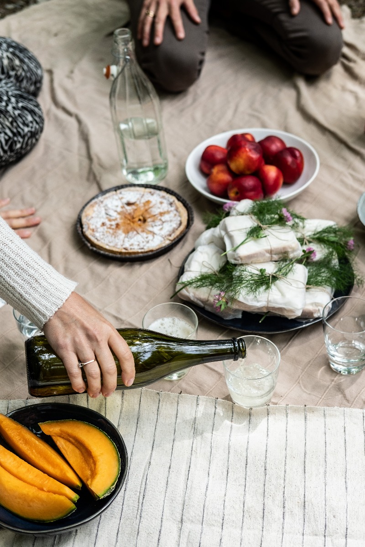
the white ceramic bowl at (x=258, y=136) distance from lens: 1.64 m
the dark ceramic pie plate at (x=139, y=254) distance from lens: 1.42 m
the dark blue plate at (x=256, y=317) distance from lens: 1.27 m
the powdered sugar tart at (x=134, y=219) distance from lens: 1.48 m
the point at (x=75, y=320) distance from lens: 1.10 m
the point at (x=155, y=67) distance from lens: 1.83 m
